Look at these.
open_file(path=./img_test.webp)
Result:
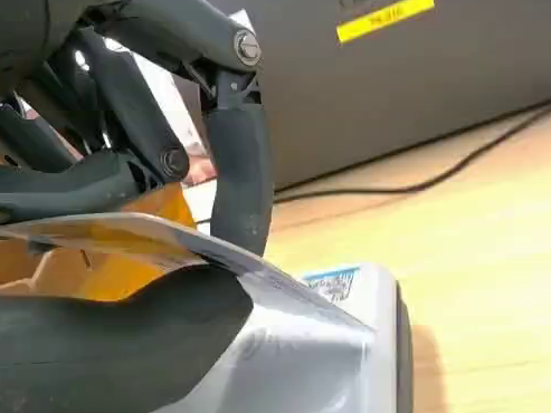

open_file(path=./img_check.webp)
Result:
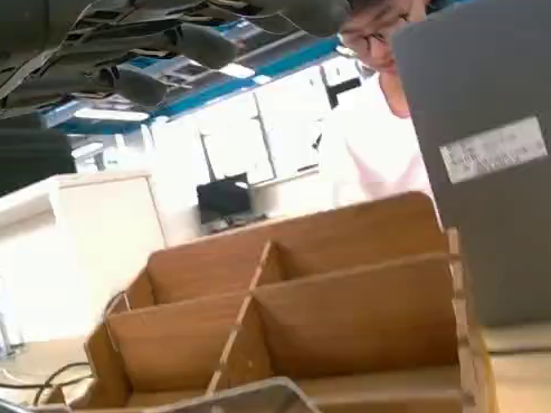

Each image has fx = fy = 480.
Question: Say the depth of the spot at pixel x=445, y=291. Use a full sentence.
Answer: In this image, the depth of the spot at pixel x=445, y=291 is roughly 252 millimetres.

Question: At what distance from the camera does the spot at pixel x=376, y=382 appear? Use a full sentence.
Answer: In camera coordinates, the spot at pixel x=376, y=382 has a depth of 263 millimetres.

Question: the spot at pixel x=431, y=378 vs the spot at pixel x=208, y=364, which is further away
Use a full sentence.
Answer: Looking at the spot at pixel x=431, y=378 and the spot at pixel x=208, y=364, the one further back is the spot at pixel x=208, y=364.

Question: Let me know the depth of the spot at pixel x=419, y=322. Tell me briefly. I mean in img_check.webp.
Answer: The spot at pixel x=419, y=322 sits 259 millimetres from the camera.

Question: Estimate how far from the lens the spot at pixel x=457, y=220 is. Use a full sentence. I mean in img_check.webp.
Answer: The spot at pixel x=457, y=220 has a depth from the camera of 422 millimetres.

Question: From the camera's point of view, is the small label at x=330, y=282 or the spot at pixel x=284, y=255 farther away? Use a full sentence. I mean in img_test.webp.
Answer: Comparing how far the spot at pixel x=284, y=255 and the small label at x=330, y=282 are from the camera, the farther is the spot at pixel x=284, y=255.

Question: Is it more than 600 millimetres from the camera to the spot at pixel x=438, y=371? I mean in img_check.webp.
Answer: No

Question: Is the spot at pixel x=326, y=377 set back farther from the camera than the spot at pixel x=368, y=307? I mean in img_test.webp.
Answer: No

